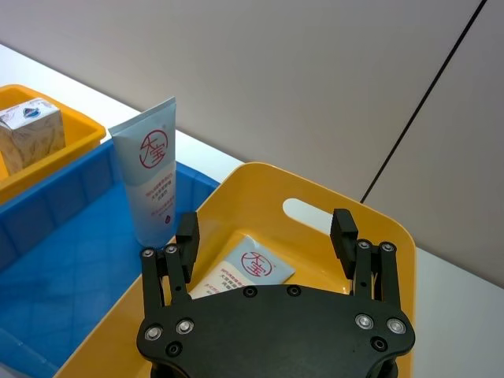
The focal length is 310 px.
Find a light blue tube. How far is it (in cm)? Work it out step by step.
Pixel: (153, 181)
Edge pixels: (121, 172), (176, 172)
Size in pixels = 176 − 121 = 55 px
Physical size ≈ 5.6 cm
Depth = focal length × physical size ÷ size in pixels = 310 × 5.6 ÷ 55 = 31.6 cm
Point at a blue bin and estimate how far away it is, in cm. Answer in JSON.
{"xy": [47, 237], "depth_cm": 36.4}
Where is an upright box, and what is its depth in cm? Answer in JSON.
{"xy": [31, 130], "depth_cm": 34.5}
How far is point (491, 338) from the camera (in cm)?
37.1
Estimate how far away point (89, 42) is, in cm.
55.1
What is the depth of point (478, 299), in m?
0.41
